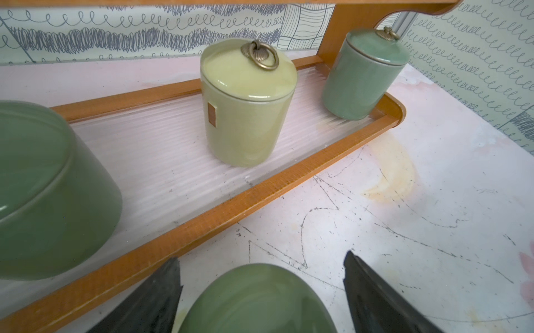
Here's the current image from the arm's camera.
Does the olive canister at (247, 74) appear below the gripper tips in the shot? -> no
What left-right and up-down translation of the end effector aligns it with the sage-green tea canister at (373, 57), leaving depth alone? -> right by 12.4 cm, up by 9.2 cm
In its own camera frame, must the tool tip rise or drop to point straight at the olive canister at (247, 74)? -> up
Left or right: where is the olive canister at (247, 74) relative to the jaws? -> left
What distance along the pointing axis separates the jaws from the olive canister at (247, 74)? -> approximately 8.1 cm
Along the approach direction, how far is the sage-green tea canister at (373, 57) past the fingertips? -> approximately 17.5 cm
